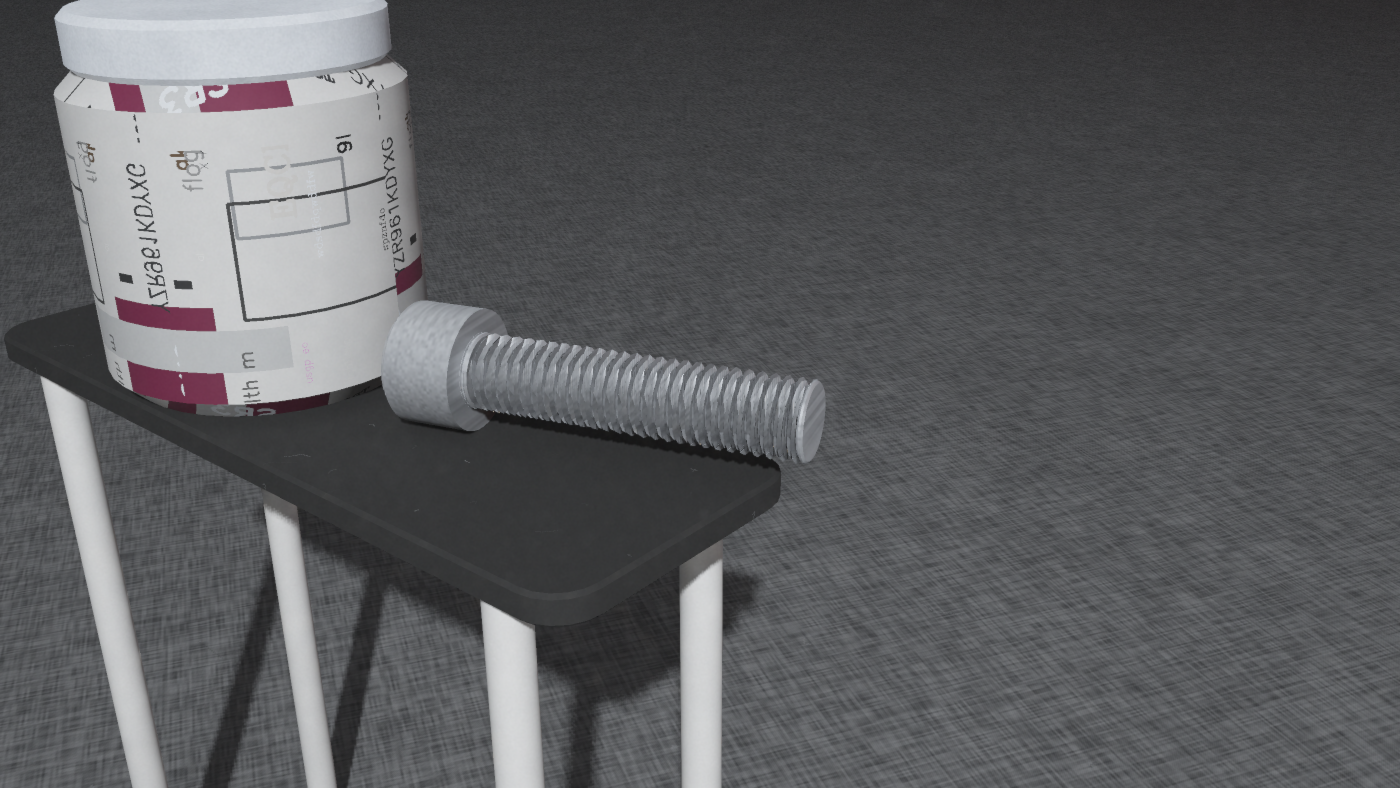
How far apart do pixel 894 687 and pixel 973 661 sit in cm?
4.6

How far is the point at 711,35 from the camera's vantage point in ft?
8.41

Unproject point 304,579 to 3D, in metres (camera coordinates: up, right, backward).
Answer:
(-0.069, -0.146, -0.476)

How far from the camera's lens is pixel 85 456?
0.40 meters

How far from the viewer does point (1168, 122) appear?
5.839ft

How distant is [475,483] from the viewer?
0.983 ft

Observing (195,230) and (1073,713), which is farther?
(1073,713)

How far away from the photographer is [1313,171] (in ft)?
4.99

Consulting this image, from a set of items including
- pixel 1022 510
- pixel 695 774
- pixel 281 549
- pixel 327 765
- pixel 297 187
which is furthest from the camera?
pixel 1022 510

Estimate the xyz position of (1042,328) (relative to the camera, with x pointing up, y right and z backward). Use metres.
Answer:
(0.053, 0.277, -1.039)

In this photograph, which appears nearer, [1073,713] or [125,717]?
[125,717]

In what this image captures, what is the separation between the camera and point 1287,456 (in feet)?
2.71

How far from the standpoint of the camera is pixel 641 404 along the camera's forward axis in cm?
29.8

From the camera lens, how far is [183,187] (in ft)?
1.00

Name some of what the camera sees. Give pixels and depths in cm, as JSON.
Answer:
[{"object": "bolt", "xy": [588, 387], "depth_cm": 30.4}]

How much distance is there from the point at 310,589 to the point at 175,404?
37.2 centimetres

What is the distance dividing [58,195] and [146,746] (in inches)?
46.17

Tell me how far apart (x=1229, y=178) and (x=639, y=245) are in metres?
0.72
